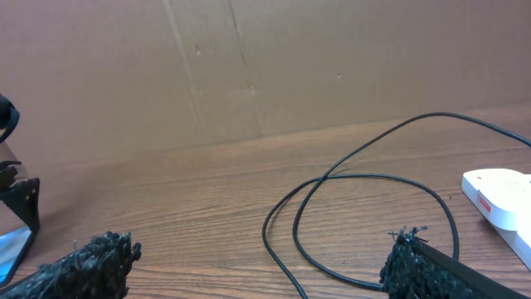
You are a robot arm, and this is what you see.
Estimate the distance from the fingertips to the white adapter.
about 32.1 centimeters
